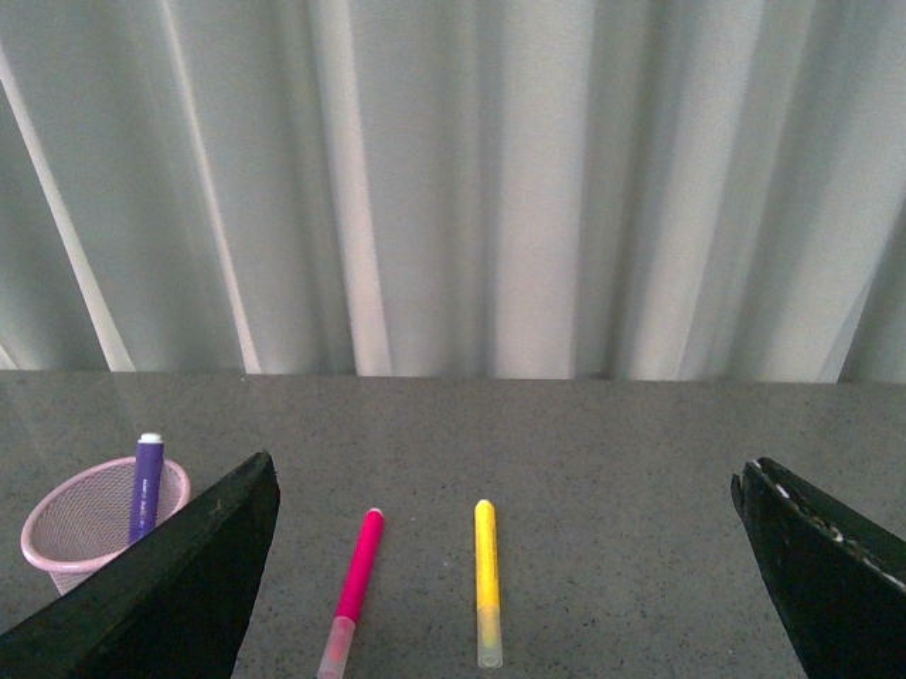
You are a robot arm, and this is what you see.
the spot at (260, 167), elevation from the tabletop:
23.6cm
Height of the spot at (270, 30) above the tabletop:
35.4cm
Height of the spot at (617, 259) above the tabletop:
12.7cm
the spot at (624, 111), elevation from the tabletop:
28.1cm
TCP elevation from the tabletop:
28.0cm
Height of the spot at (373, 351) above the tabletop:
2.7cm
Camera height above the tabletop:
34.9cm
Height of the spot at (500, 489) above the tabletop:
0.0cm
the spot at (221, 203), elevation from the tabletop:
20.8cm
